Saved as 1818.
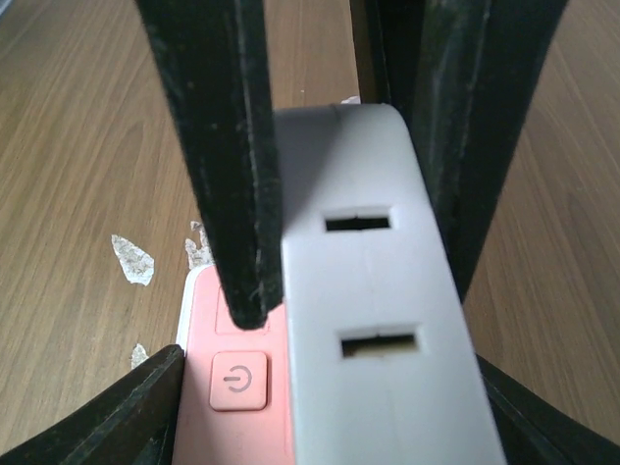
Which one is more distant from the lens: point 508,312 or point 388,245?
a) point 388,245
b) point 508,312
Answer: b)
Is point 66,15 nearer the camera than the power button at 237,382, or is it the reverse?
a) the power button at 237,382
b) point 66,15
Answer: a)
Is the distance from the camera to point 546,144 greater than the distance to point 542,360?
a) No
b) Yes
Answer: b)
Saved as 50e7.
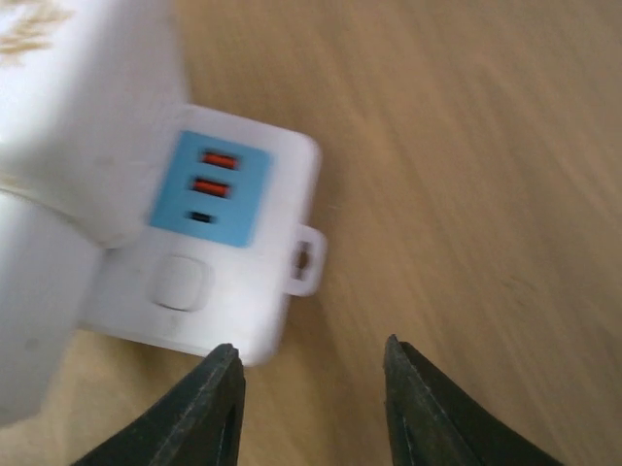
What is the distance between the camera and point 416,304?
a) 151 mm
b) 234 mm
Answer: a)
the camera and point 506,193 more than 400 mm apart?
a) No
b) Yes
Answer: a)
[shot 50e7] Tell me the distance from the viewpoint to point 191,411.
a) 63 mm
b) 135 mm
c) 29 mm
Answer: a)
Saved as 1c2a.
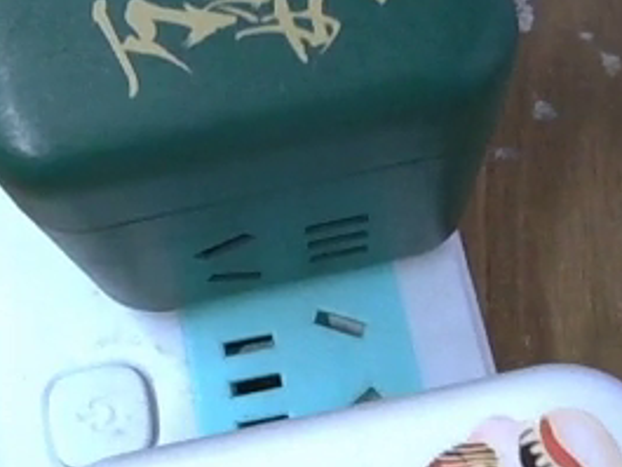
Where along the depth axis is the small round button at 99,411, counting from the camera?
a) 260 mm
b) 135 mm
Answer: b)
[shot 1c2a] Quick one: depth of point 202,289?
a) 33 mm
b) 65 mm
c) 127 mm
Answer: c)
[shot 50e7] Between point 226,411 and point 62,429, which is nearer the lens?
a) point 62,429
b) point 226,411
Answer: b)
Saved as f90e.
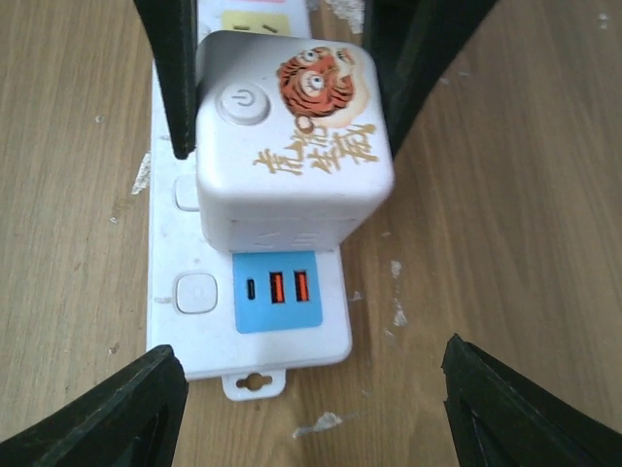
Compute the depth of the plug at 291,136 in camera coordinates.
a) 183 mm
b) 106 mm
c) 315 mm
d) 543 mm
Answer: b)
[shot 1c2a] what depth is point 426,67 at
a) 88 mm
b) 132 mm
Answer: a)
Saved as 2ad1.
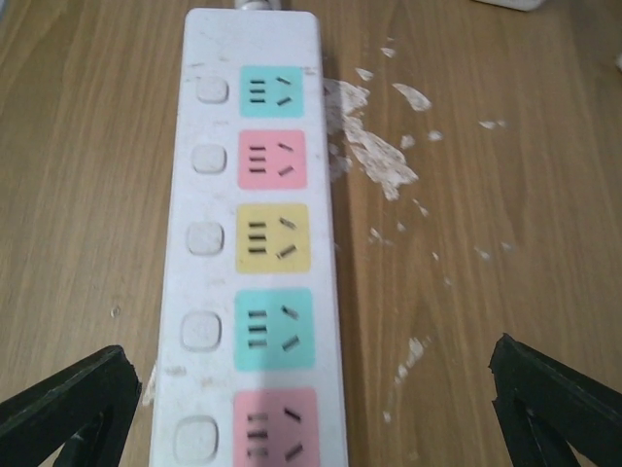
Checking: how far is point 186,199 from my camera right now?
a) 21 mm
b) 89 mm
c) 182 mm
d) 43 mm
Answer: c)
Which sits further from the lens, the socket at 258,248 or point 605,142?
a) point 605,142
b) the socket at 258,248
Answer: a)
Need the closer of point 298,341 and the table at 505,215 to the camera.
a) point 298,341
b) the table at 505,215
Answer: a)
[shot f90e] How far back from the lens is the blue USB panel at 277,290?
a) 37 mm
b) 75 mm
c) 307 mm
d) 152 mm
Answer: d)
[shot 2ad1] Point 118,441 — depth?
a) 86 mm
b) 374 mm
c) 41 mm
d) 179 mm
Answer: a)
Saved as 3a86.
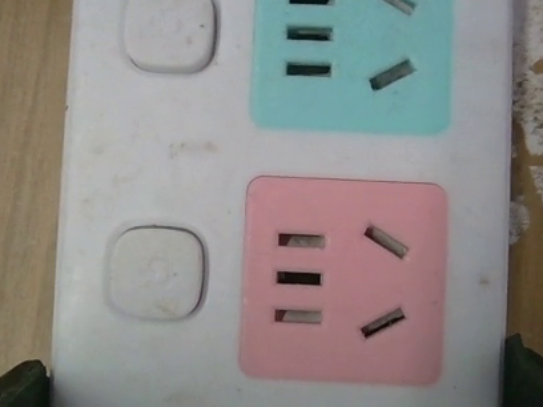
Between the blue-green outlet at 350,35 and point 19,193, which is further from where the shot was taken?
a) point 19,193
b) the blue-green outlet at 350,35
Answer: a)
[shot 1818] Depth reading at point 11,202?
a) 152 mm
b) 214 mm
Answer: b)
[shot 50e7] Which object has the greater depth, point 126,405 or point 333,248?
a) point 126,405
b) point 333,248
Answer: b)
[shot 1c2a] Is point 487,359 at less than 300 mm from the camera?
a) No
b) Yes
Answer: b)
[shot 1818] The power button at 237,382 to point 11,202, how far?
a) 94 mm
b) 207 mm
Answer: b)
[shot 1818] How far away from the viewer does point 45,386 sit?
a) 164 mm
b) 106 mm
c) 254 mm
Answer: a)
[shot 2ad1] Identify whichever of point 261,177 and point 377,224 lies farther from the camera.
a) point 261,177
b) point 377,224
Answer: b)
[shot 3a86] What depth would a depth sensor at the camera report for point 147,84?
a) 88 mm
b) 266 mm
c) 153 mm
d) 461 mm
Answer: a)
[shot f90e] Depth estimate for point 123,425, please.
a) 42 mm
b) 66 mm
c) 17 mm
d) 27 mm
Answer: b)
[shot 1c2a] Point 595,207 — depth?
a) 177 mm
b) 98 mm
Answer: a)
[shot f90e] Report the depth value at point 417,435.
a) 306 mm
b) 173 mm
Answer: b)
